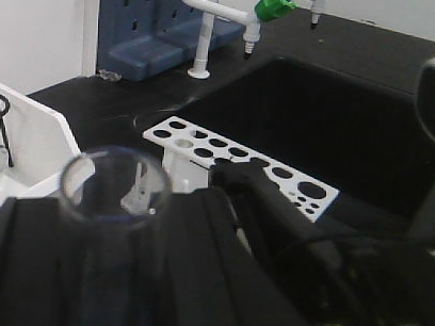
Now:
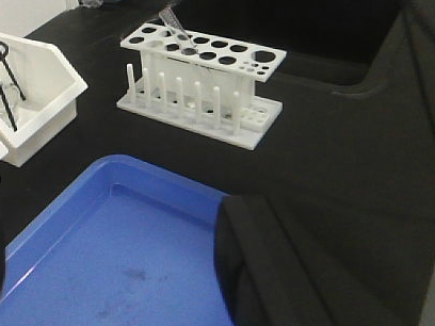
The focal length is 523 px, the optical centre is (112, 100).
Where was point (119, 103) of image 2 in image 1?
[123, 202]
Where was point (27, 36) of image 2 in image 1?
[31, 95]
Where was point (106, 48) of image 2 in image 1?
[116, 129]
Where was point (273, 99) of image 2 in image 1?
hidden
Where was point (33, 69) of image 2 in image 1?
[31, 136]
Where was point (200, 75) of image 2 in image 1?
hidden
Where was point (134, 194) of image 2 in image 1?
out of view
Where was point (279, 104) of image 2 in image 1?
hidden
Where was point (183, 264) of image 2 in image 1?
out of view
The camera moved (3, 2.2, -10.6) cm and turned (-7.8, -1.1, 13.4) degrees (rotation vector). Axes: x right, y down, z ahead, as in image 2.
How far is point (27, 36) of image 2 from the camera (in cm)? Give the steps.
Same point in image 1: (31, 95)
Lens distortion: small
Without the rotation = (31, 95) rotated by (7.8, 1.1, -13.4) degrees = (33, 42)
Disparity in x = 33 - 27 = 6 px, too small to triangulate
Depth ≈ 103.5 cm
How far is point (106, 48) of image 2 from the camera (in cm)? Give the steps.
Same point in image 1: (116, 129)
Lens distortion: small
Without the rotation = (116, 129) rotated by (7.8, 1.1, -13.4) degrees = (124, 55)
Disparity in x = 124 - 106 = 18 px
Pixels from centre = 124 - 112 = 12 px
Depth = (focal length × move right - pixels from centre × move ahead) / disparity = (523 × 3 - 12 × (-10.6)) / 18 = (1569 - (-127.2)) / 18 = 1696.2 / 18 = 94.2 cm
